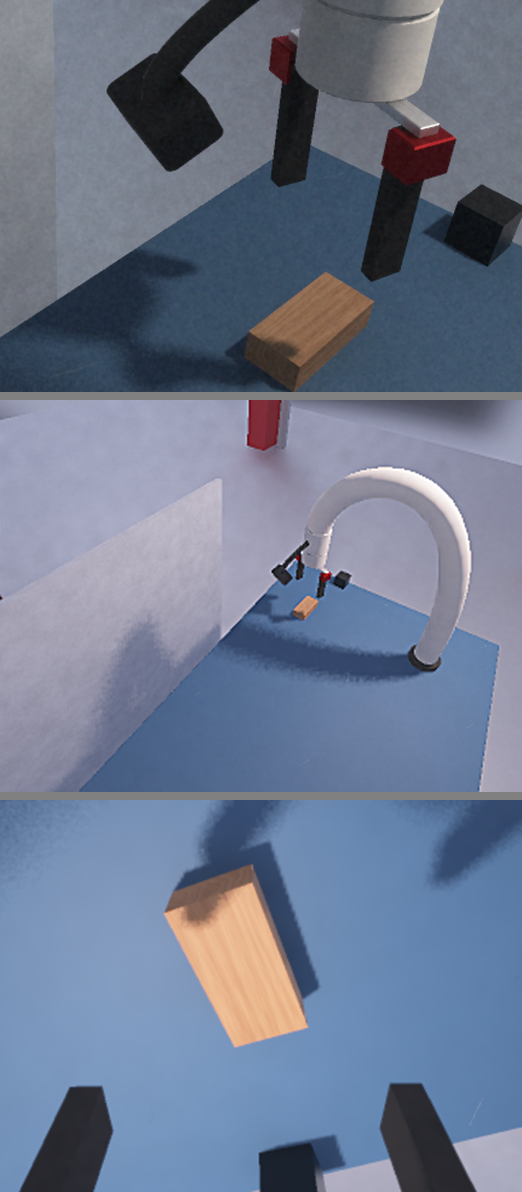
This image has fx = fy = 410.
Measured left/right from the fingertips, the block near (237, 955) sits 0.004 m to the left.
Along where the gripper points, the separation between its tips and the block near (237, 955) is 0.077 m.
In tool coordinates, the vertical delta from the gripper's pointing axis to the block near (237, 955) is 0.013 m up.
